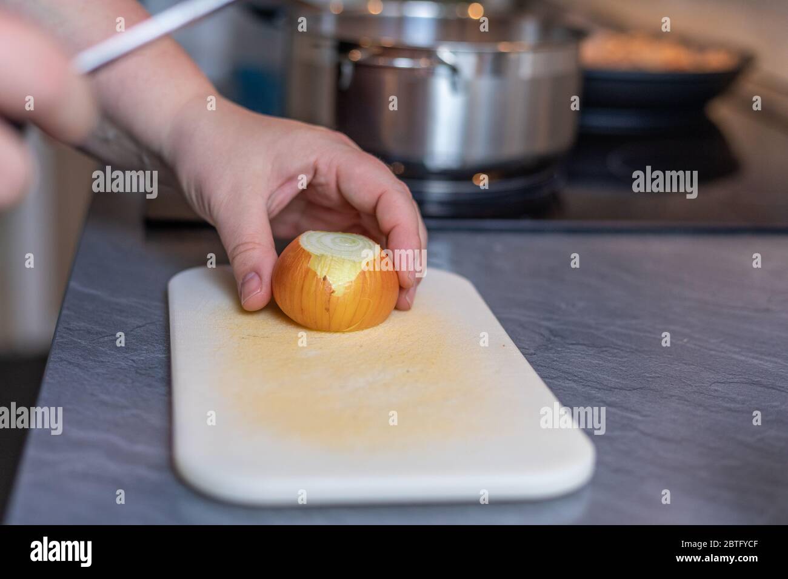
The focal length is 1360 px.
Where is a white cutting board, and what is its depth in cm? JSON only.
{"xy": [354, 403], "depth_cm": 70.1}
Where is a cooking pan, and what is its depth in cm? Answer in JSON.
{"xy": [657, 88], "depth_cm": 129.1}
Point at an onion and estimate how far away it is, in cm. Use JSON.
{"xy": [334, 281], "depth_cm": 77.6}
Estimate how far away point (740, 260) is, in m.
0.972
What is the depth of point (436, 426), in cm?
68.1
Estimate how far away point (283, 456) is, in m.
0.649
